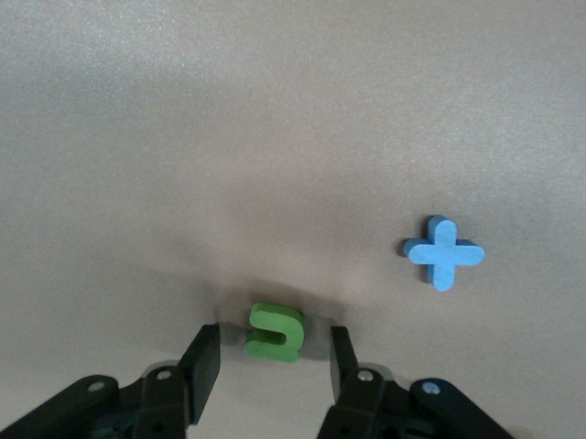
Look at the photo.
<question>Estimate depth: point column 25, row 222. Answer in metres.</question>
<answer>About 0.146 m.</answer>
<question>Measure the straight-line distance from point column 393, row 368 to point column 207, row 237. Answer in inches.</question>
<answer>About 4.0 in.</answer>
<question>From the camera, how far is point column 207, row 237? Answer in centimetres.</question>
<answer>About 14.7 cm.</answer>
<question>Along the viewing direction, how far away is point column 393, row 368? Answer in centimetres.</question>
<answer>About 16.2 cm.</answer>
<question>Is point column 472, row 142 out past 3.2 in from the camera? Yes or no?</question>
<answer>Yes.</answer>
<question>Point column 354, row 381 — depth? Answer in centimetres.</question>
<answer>About 11.2 cm.</answer>
